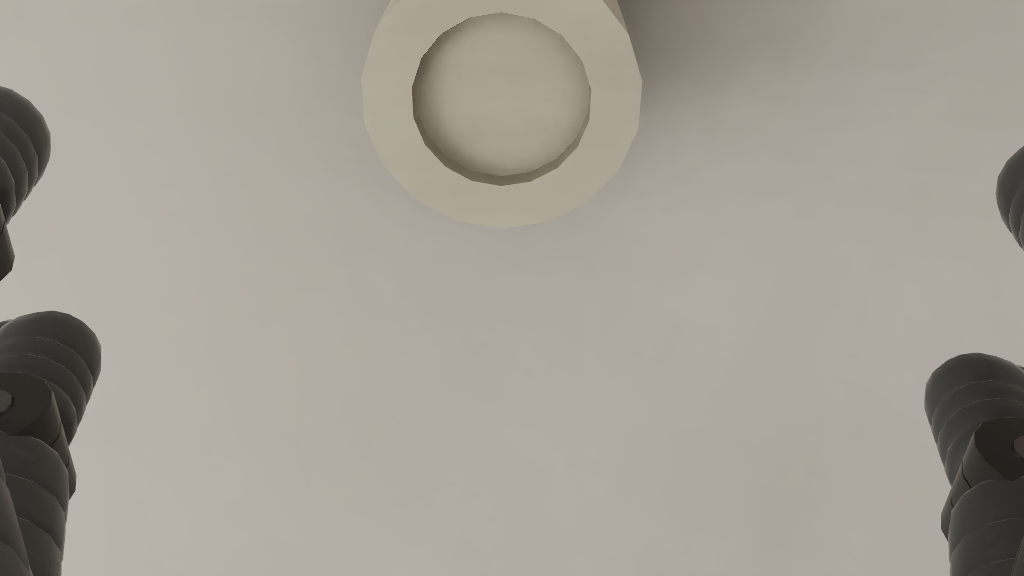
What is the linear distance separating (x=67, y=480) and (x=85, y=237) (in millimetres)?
165

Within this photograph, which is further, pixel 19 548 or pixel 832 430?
pixel 832 430

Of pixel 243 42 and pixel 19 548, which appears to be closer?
pixel 19 548

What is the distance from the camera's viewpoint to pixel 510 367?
11.32 inches

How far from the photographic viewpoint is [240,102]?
0.795ft

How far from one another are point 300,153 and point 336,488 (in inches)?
4.98

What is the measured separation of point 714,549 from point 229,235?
20.3cm

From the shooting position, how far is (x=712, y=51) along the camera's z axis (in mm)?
234

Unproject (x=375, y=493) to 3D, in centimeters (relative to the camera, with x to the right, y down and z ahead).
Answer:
(-4.8, 7.2, 31.7)

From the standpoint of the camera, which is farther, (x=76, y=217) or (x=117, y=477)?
(x=117, y=477)

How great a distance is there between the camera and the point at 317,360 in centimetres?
28.7

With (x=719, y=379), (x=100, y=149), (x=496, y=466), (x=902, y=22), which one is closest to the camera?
(x=902, y=22)

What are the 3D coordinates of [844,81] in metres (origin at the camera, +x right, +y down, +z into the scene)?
(0.088, -0.054, 0.237)

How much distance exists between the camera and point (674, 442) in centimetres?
30.3

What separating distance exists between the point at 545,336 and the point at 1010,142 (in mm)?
142

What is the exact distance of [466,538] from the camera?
1.078 feet

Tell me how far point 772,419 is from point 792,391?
13 mm

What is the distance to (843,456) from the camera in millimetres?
305

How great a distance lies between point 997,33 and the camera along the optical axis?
0.230 meters

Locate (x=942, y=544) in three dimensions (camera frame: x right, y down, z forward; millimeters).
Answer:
(156, 93, 327)

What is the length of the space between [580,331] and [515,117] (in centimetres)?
10.8

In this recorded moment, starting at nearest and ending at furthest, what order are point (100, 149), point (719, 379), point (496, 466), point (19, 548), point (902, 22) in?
point (19, 548), point (902, 22), point (100, 149), point (719, 379), point (496, 466)

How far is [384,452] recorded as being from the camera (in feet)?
1.008
